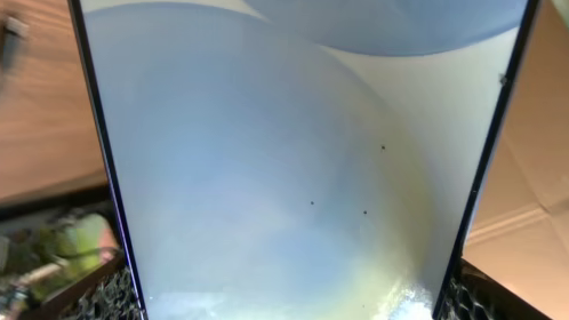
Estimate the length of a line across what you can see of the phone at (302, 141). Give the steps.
Physical span ≈ 7.5 cm
Opposite edges: (101, 141), (496, 141)
Apparent span = 496 - 101 = 395 px
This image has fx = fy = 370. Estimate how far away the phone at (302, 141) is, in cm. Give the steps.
Distance = focal length · physical span / apparent span = 370 · 7.5 / 395 = 7.0 cm
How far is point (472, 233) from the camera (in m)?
0.92
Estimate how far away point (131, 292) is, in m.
0.08
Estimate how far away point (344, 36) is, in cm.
6.2
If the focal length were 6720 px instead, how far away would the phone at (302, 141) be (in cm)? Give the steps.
Distance = focal length · physical span / apparent span = 6720 · 7.5 / 395 = 127.6 cm
